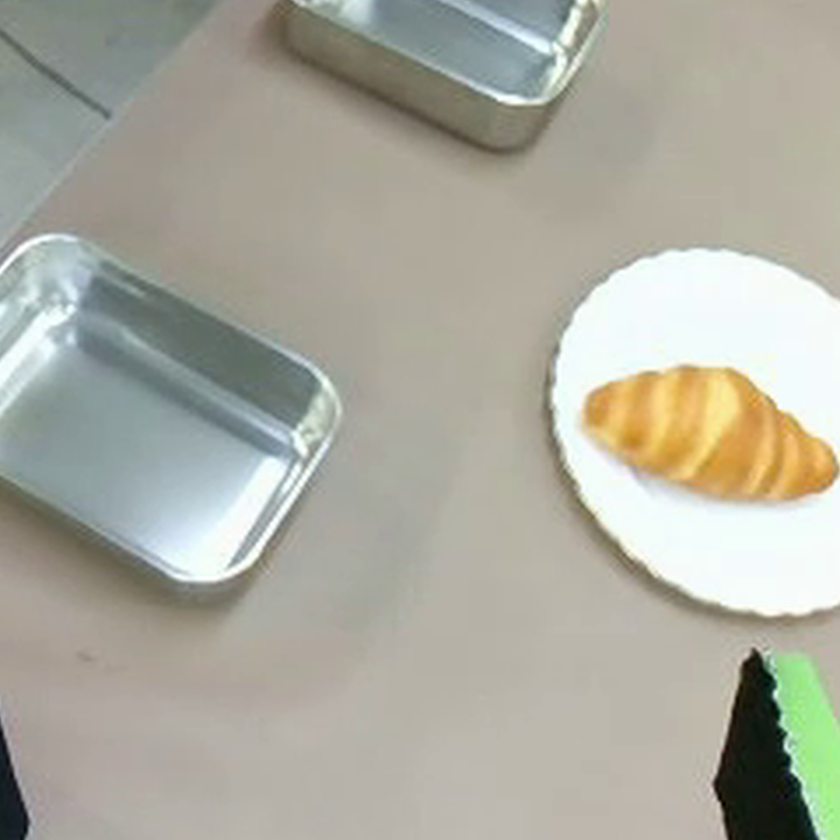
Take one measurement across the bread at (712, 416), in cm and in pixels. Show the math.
Actual size: about 6.6 cm
Edges: (712, 369), (712, 495)
Apparent size = 495 - 369 = 126 px
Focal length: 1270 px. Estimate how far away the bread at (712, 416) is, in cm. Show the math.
Depth = focal length * actual size / apparent size = 1270 * 6.6 / 126 = 66.5 cm
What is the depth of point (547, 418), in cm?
66.6
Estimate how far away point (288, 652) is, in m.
0.59
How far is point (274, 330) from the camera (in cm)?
67.7
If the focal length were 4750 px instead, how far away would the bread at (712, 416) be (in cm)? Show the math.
Depth = focal length * actual size / apparent size = 4750 * 6.6 / 126 = 248.8 cm
